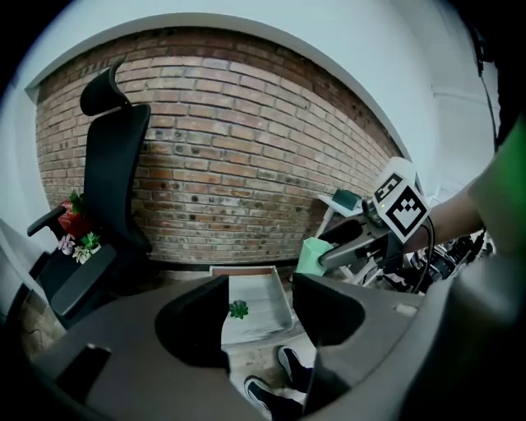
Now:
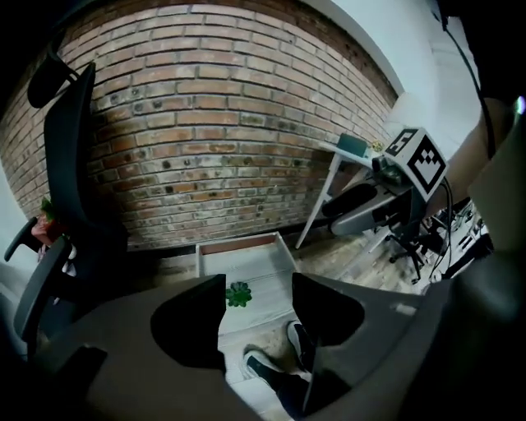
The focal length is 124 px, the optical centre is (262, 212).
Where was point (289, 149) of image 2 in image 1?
[293, 198]
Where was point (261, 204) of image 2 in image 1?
[264, 239]
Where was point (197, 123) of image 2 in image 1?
[225, 172]
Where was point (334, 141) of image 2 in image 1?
[331, 192]
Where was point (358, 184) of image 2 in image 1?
moved
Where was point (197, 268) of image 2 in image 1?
hidden
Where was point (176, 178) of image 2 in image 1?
[200, 209]
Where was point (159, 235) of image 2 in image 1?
[173, 250]
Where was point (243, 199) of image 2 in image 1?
[250, 233]
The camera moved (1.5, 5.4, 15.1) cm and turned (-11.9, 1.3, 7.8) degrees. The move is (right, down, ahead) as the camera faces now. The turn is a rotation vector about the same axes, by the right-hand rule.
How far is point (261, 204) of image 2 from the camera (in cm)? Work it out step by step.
In image 1: (264, 239)
Lens distortion: small
With the camera's turn undone = (264, 239) rotated by (11.9, -1.3, -7.8) degrees = (263, 213)
Parallax in y = 213 - 204 = 9 px, too small to triangulate
Depth: about 76.1 cm
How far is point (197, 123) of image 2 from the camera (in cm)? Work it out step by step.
In image 1: (225, 172)
Lens distortion: too large to triangulate
Depth: about 38.4 cm
